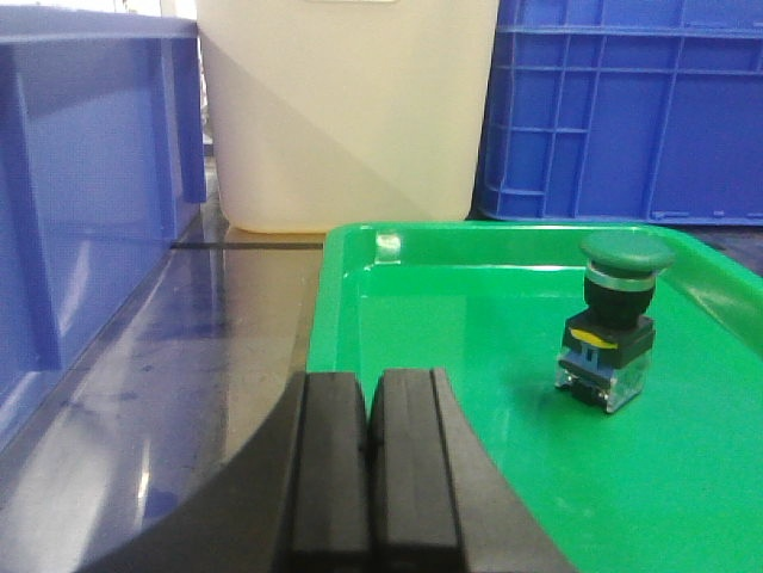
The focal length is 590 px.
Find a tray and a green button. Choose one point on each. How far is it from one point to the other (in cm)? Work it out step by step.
Tray: pixel (650, 486), depth: about 22.5 cm
Green button: pixel (626, 251), depth: about 24.7 cm
Difference in the image plane: about 9.0 cm
Depth difference = 24.7 - 22.5 = 2.2 cm
Total distance = sqrt(difference in the image plane^2 + depth difference^2) = sqrt(9.0^2 + 2.2^2) = 9.3 cm
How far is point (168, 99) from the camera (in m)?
0.439
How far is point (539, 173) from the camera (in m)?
0.515
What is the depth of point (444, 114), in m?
0.465
